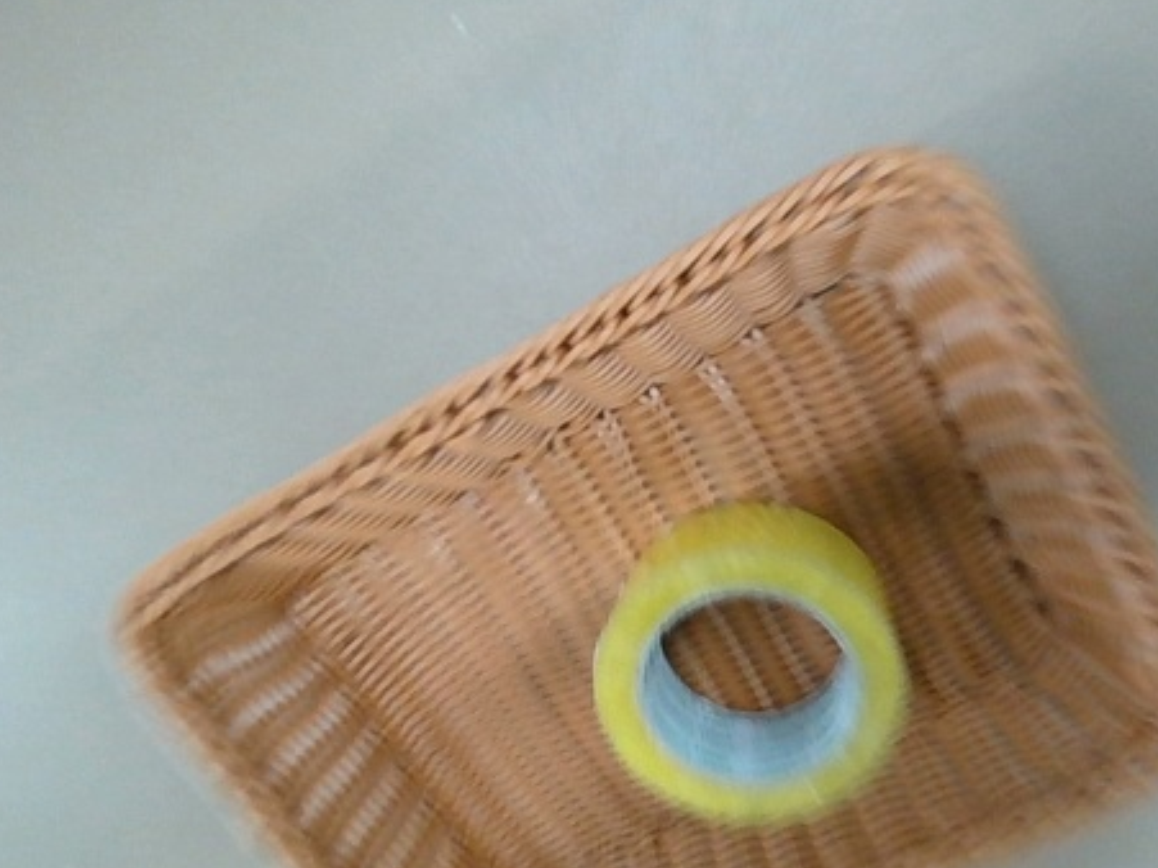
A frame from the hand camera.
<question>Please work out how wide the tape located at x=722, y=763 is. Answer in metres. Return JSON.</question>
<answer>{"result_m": 0.109}</answer>
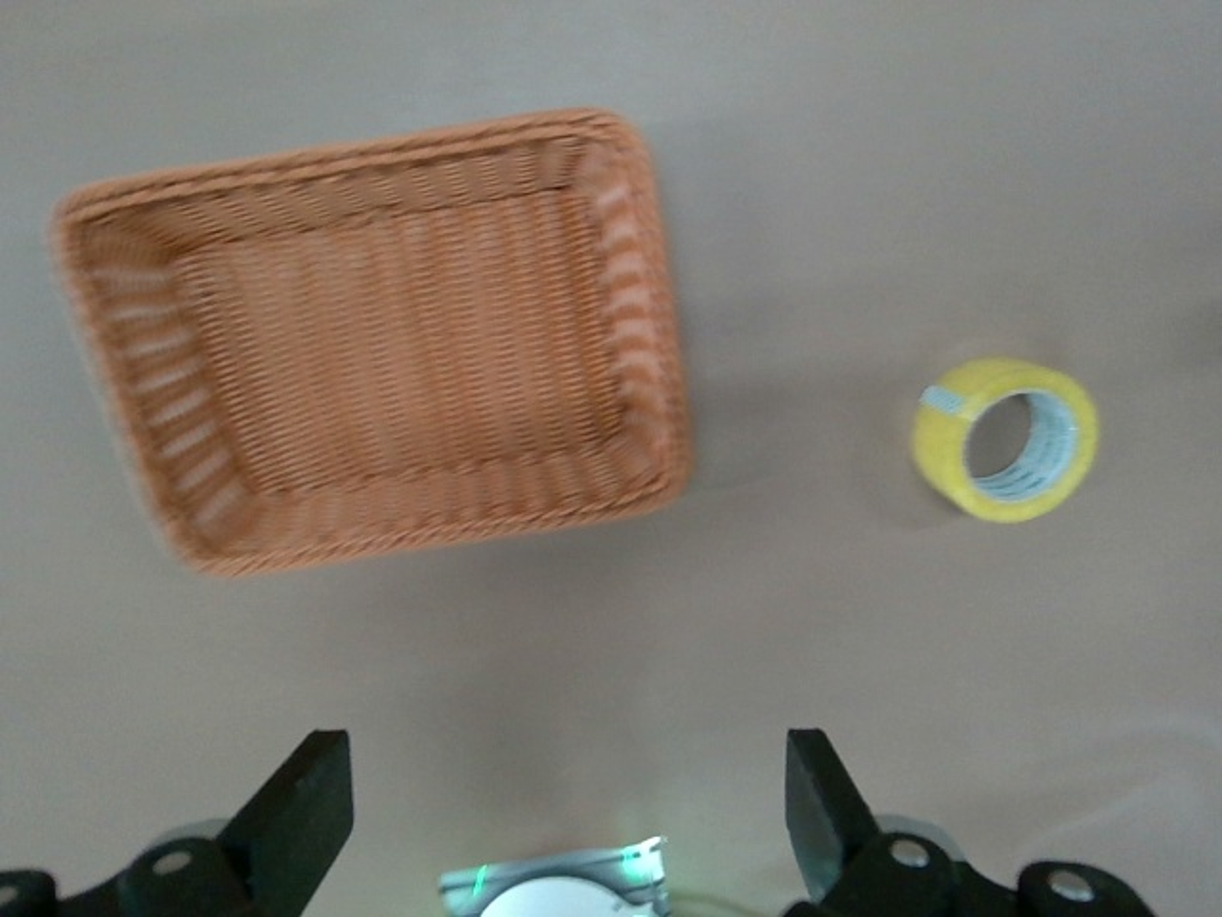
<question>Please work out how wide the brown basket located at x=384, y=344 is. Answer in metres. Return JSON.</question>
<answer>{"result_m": 0.241}</answer>
